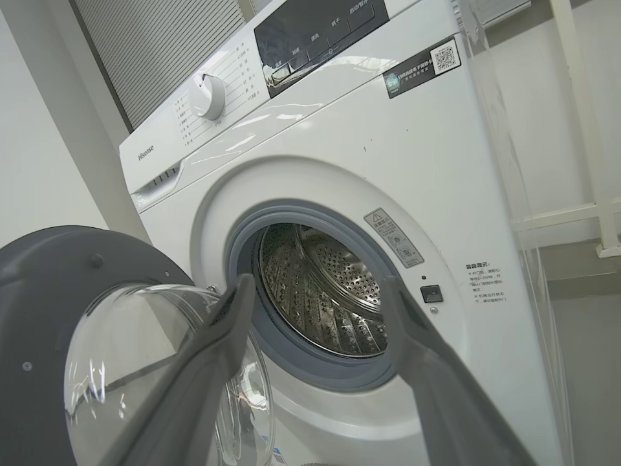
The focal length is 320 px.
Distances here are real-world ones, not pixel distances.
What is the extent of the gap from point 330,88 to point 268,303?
399 millimetres

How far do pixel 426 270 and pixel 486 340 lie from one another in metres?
0.09

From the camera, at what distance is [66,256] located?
0.993 feet

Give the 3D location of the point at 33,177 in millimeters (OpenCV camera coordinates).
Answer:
(-1354, -274, 1516)

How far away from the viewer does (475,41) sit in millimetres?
307

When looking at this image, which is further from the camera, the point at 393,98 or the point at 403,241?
the point at 403,241

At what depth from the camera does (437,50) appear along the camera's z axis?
0.27 metres

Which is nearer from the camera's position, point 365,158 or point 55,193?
point 365,158

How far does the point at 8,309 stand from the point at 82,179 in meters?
1.72

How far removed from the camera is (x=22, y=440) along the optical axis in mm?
206

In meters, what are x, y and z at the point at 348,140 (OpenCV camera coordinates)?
(0.039, -0.096, 0.334)

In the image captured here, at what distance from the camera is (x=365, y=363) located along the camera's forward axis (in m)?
0.51

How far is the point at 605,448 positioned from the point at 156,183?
903 mm

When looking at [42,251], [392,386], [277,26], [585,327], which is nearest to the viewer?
[42,251]

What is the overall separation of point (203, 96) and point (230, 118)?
46 millimetres

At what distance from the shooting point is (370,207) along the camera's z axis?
1.195ft

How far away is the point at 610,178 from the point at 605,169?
5.1 cm

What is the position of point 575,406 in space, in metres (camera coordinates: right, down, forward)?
(0.524, 0.344, 0.625)

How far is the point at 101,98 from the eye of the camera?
5.920 feet

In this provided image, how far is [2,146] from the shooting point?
1.43 meters

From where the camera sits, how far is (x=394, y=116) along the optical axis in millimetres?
303

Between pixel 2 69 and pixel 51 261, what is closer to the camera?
pixel 51 261

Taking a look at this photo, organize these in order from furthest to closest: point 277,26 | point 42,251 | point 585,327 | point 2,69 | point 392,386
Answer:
point 2,69 → point 585,327 → point 392,386 → point 277,26 → point 42,251
